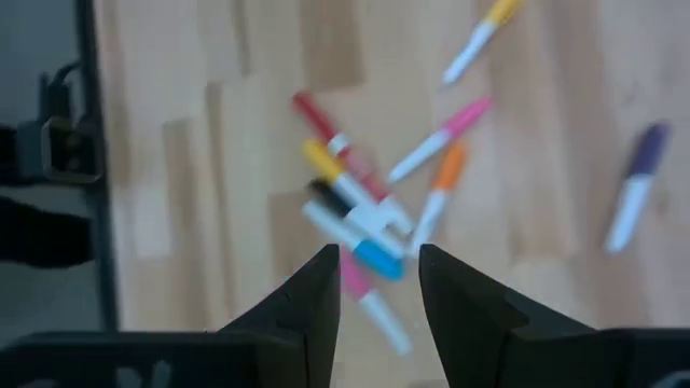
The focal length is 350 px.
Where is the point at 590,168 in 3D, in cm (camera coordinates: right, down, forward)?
(17.2, -1.9, 24.3)

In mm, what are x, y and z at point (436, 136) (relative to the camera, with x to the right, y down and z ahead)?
(65, -43, 250)

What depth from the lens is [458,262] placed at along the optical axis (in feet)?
0.293

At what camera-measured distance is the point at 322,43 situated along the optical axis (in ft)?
0.913

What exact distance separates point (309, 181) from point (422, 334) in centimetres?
14.2

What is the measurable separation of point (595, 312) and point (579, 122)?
133 mm

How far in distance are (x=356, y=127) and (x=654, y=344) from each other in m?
0.247

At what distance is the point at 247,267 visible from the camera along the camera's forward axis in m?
0.280

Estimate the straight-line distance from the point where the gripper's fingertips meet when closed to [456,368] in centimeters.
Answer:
4.0

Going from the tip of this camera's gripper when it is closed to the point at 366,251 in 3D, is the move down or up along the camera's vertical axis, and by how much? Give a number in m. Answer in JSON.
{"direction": "down", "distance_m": 0.022}

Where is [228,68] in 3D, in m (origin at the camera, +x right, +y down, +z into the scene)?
(-0.098, -0.106, 0.290)

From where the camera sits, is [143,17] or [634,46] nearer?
[634,46]

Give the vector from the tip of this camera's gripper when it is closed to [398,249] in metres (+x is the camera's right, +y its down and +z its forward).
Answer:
(0.028, 0.020, 0.145)

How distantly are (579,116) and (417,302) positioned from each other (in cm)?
17.6

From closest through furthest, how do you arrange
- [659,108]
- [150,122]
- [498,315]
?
[498,315], [659,108], [150,122]

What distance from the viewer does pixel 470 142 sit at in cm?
25.7

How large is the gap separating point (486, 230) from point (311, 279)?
0.205 m

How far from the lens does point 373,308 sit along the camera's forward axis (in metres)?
0.254

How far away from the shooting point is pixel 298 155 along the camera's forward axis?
0.277 meters

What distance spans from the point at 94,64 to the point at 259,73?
15.8cm

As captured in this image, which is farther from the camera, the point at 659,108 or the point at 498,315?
the point at 659,108

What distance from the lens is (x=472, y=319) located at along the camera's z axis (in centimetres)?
7.0

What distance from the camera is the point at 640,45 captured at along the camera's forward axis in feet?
0.793

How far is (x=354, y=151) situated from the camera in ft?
0.882

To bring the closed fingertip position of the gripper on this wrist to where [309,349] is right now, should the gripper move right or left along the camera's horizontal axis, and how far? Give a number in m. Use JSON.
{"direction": "left", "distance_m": 0.017}

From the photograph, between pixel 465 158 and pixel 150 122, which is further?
pixel 150 122

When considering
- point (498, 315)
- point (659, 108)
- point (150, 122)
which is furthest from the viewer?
point (150, 122)
